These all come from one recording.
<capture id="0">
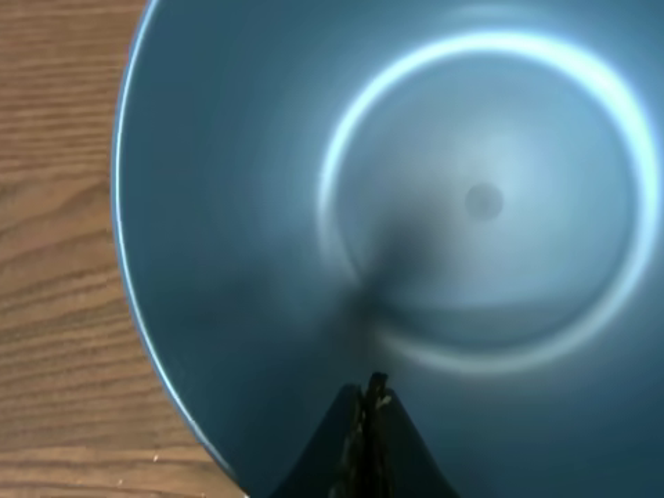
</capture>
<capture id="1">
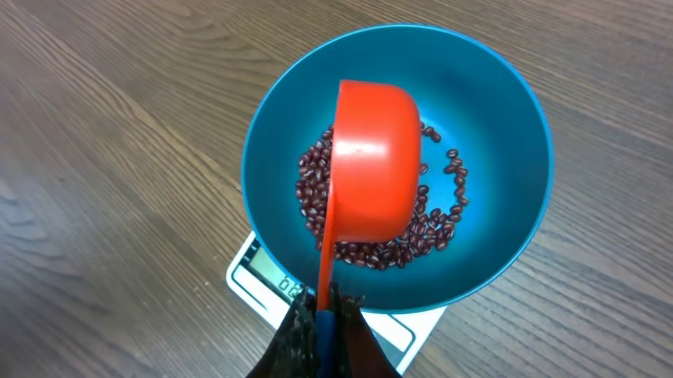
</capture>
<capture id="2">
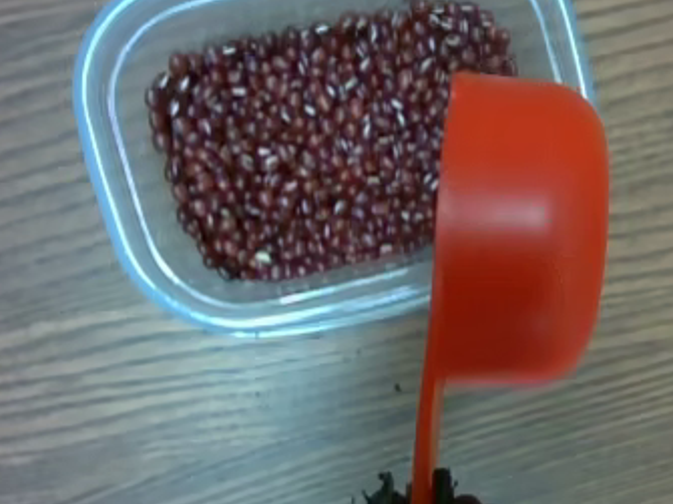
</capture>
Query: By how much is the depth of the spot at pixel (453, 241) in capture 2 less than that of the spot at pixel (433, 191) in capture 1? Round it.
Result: 5 inches.
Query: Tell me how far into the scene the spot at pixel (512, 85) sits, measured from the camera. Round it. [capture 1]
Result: 7 inches.
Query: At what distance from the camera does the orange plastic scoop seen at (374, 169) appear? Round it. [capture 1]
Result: 4 inches.
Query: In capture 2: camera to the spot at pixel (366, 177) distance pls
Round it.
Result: 10 inches.
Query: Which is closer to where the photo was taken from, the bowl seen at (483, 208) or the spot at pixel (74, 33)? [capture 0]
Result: The bowl seen at (483, 208).
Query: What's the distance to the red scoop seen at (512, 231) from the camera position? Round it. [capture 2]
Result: 4 inches.
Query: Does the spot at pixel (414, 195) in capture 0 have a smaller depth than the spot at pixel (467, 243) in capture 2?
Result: Nope.
